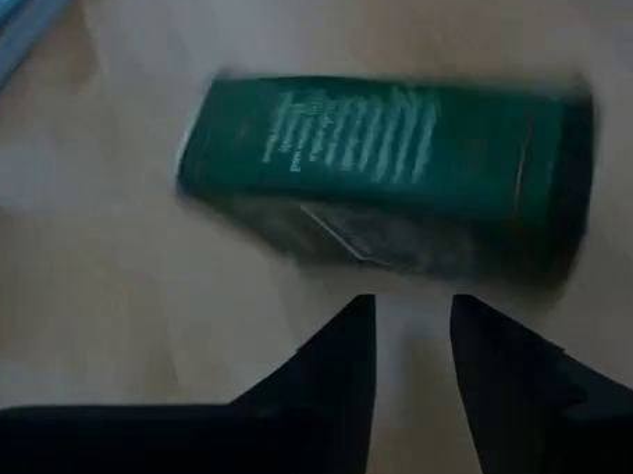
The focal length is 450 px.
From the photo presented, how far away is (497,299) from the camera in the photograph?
0.120 m

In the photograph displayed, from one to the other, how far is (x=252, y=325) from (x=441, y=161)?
9.4 cm

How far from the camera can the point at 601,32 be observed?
131 mm

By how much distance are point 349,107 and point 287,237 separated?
4.4 cm

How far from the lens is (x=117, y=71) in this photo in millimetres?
218

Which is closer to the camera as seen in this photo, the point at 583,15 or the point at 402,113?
the point at 402,113

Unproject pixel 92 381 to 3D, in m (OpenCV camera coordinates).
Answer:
(-0.077, 0.051, 0.167)

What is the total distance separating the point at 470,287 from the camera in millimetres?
124

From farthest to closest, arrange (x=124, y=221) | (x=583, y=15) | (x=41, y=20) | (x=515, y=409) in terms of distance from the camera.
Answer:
(x=41, y=20)
(x=124, y=221)
(x=583, y=15)
(x=515, y=409)

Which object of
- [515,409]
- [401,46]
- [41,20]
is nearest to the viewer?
[515,409]

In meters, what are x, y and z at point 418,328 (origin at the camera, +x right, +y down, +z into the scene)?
(0.029, 0.026, 0.127)

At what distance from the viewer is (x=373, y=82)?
0.084 meters

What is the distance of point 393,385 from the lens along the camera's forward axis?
0.409ft

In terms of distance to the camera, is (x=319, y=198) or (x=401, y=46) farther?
(x=401, y=46)

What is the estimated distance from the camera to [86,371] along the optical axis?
0.169m

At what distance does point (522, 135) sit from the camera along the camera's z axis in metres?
0.072

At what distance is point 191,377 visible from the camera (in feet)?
0.498

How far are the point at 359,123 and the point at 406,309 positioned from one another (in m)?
0.066

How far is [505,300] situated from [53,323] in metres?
0.165

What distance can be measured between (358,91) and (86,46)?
0.202 m

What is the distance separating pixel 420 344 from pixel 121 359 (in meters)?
0.105

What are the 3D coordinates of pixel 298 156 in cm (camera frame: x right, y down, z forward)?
(-0.3, -1.5, 8.6)

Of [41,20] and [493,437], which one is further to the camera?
[41,20]
